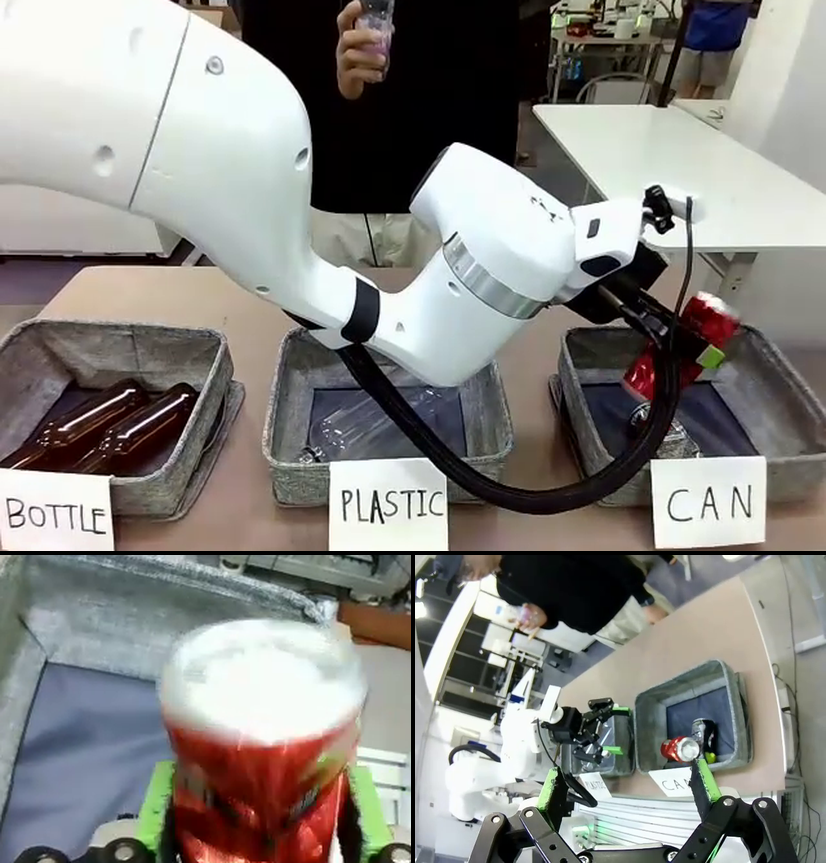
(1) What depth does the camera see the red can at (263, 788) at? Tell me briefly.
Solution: Depth: 4.1 inches.
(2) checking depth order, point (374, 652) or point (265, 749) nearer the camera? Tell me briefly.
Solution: The nearer one is point (265, 749).
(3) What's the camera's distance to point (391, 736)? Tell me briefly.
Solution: Roughly 60.2 inches from the viewpoint.
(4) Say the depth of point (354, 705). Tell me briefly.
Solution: Somewhere near 4.2 inches.
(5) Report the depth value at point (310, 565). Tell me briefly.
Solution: I'd estimate 64.1 inches.
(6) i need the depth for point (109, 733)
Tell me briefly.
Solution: 14.0 inches from the camera.
